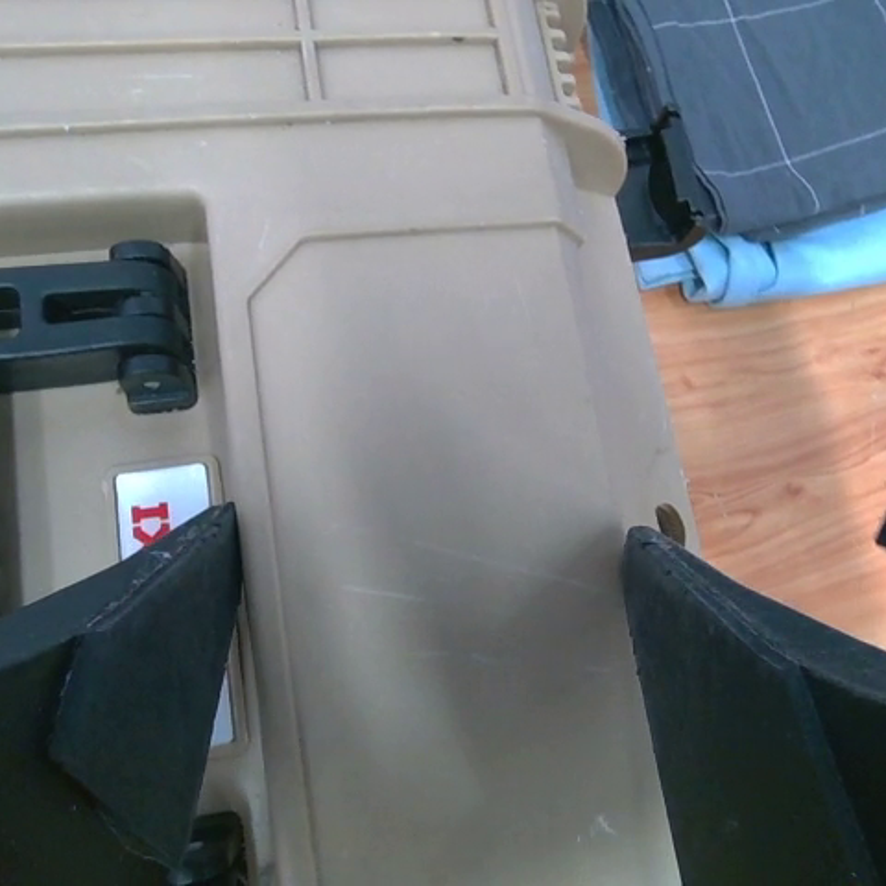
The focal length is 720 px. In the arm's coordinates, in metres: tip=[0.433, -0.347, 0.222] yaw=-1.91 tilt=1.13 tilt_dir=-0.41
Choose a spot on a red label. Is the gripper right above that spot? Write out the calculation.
Red label: at (143, 515)
Going straight down, the gripper lands at: (436, 539)
Offset right in the image ≈ -0.063 m
Offset up in the image ≈ 0.003 m
Image right, in the arm's axes = (cos(yaw), sin(yaw)) = (cos(-1.91), sin(-1.91)) = (-0.333, -0.943)
Image up, in the arm's axes = (-sin(yaw), cos(yaw)) = (0.943, -0.333)
Move = offset right * image right + offset up * image up = -0.063 * (-0.333, -0.943) + 0.003 * (0.943, -0.333) = (0.024, 0.058) m
Target = tip + move = (0.433, -0.347) + (0.024, 0.058) = (0.457, -0.289) m
Length of the move = sqrt(0.024^2 + 0.058^2) = 0.063 m
Lined up (within 0.02 m)? 0.063 >= 0.02, so no
